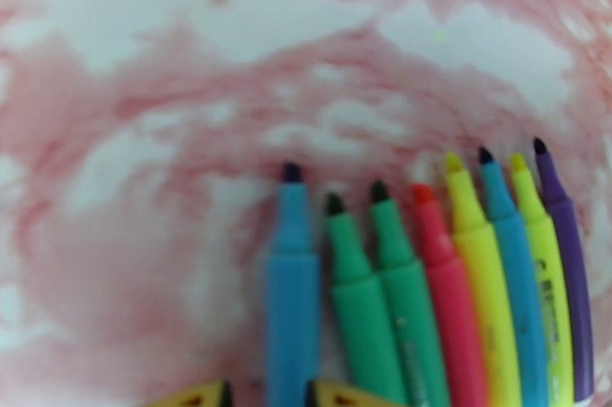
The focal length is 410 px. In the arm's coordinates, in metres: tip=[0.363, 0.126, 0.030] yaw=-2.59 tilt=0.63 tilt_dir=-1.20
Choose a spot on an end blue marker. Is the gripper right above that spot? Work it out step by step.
End blue marker: at (292, 310)
Going straight down, the gripper lands at: (275, 386)
Gap right in the picture ≈ 0.005 m
Gap up in the picture ≈ 0.022 m
Picture right, in the arm's axes = (cos(yaw), sin(yaw)) = (cos(-2.59), sin(-2.59)) = (-0.852, -0.524)
Picture up, in the arm's axes = (-sin(yaw), cos(yaw)) = (0.524, -0.852)
Move = gap right * picture right + gap up * picture up = 0.005 * (-0.852, -0.524) + 0.022 * (0.524, -0.852) = (0.007, -0.021) m
Target = tip + move = (0.363, 0.126) + (0.007, -0.021) = (0.370, 0.105) m
Length of the move = sqrt(0.007^2 + (-0.021)^2) = 0.022 m
Lined up (within 0.02 m)? 0.022 >= 0.02, so no
